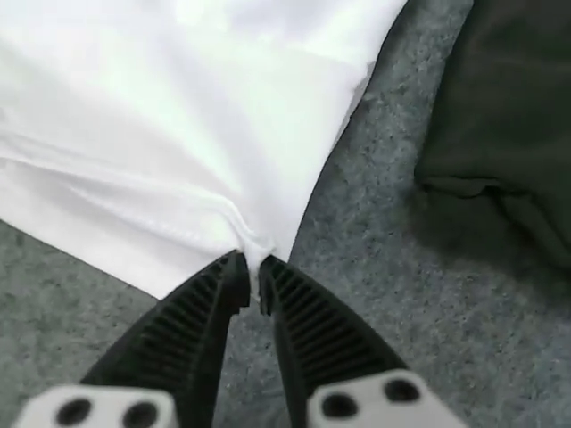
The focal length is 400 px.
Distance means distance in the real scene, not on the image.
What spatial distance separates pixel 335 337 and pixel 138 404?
0.04 metres

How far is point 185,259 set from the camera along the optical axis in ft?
0.54

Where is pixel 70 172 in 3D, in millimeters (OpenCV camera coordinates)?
(-78, -13, 150)

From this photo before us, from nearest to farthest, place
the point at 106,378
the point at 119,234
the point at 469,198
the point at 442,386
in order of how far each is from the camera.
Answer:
the point at 106,378 < the point at 469,198 < the point at 119,234 < the point at 442,386

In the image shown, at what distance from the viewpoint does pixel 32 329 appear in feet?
0.55

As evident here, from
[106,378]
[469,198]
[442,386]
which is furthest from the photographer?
[442,386]

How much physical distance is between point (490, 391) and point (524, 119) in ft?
0.47

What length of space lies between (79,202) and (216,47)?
0.254 feet

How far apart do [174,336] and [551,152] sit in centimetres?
13.4

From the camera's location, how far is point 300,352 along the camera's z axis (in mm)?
90

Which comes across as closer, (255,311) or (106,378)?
(106,378)

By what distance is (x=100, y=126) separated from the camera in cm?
14.7

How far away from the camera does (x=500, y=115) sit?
14.1 cm

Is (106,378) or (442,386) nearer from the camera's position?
(106,378)

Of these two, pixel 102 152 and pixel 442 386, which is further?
pixel 442 386

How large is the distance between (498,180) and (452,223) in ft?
0.17

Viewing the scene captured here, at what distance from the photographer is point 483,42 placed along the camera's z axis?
14.8cm

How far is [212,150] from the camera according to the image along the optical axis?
0.15 m

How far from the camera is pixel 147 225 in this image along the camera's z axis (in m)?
0.16

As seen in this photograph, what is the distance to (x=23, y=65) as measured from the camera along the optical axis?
0.461ft

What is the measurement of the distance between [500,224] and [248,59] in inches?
4.24

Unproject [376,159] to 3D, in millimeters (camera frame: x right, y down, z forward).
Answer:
(40, -20, 167)

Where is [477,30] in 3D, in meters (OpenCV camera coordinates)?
(0.072, -0.065, 0.149)
